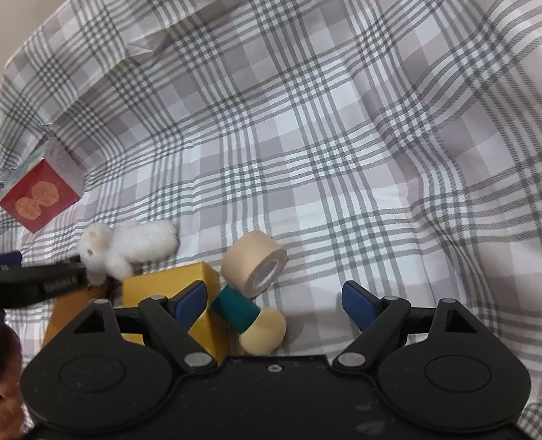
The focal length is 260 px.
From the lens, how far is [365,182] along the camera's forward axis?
0.231 metres

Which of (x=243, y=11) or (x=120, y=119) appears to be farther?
(x=120, y=119)

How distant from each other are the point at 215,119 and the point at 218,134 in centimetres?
2.0

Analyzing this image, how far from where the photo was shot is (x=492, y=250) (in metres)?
0.124

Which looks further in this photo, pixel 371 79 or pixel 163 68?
pixel 163 68

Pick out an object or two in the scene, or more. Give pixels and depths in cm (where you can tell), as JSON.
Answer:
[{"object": "yellow block", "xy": [179, 284]}, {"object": "beige tape roll", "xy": [254, 263], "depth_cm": 17.7}]

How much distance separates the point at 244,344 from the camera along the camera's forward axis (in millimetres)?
173

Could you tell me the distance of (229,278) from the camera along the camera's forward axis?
183mm

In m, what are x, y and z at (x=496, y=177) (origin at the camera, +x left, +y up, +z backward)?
(-0.149, 0.028, -0.124)

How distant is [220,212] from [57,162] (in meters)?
0.268

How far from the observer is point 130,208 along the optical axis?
0.951ft

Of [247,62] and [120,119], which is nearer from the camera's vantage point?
[247,62]

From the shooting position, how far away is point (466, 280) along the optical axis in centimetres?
15.8

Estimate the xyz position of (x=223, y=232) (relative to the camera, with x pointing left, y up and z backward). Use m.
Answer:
(0.044, -0.011, -0.243)

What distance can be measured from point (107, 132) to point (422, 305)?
16.54 inches

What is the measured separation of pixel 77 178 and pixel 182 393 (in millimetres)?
409

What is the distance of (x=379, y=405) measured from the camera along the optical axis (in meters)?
0.040

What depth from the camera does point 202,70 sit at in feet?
0.843
